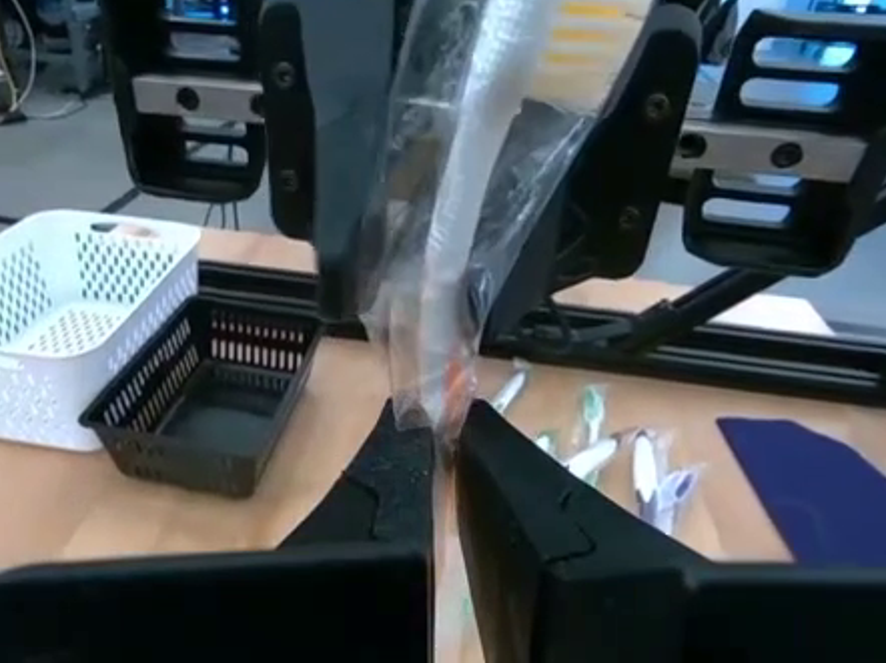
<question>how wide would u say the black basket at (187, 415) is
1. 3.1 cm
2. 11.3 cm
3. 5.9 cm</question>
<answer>2</answer>
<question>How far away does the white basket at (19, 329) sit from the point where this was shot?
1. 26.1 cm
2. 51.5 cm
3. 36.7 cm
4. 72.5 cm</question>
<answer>2</answer>
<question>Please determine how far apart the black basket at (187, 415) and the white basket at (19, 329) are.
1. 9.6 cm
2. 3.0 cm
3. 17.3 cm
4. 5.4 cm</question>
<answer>3</answer>
